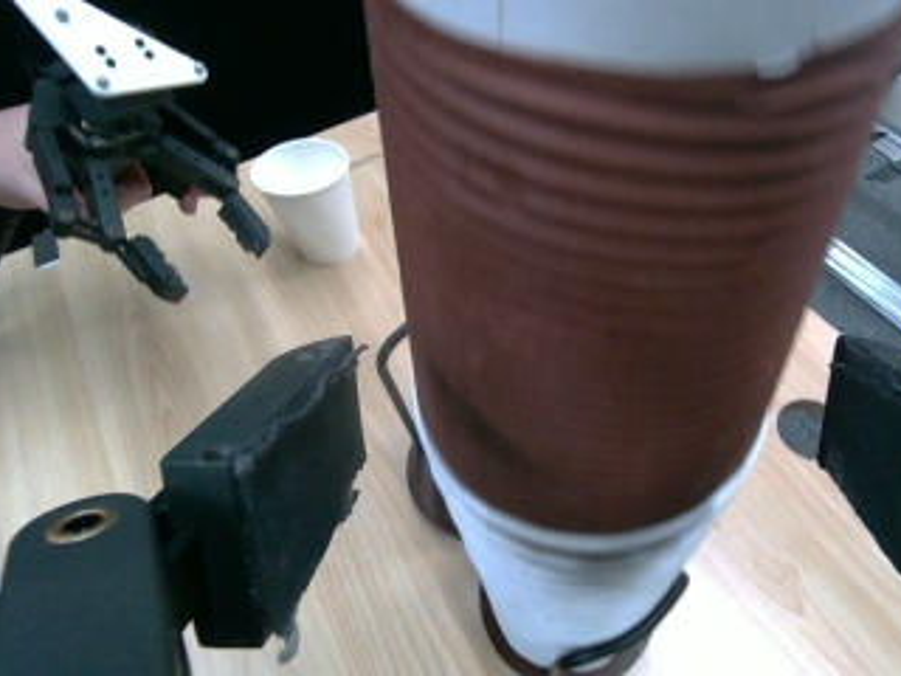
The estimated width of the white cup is 0.069 m.
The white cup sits 0.529 m from the camera.
